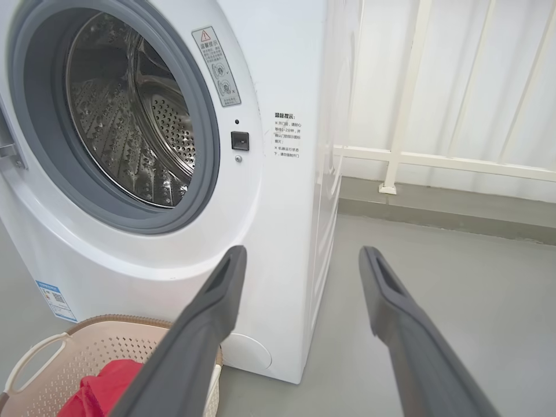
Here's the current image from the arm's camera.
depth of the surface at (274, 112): 31.9 centimeters
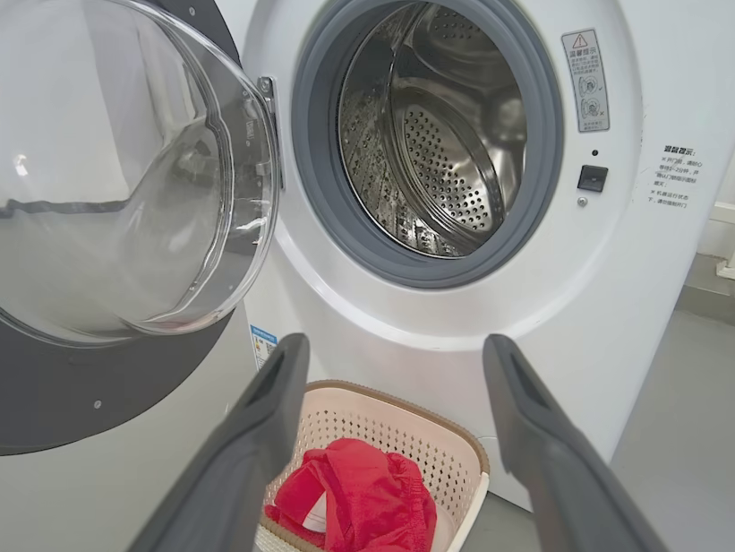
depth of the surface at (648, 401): 80.6 centimeters
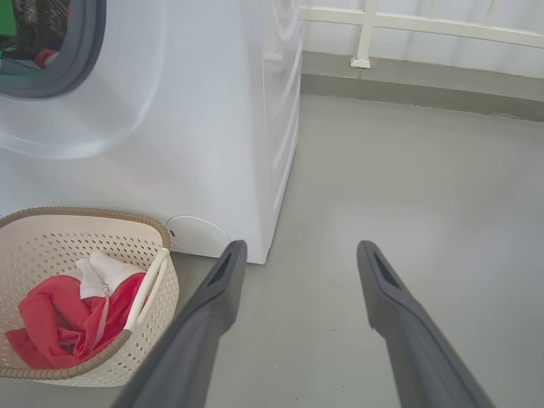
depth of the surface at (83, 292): 41.8 centimeters
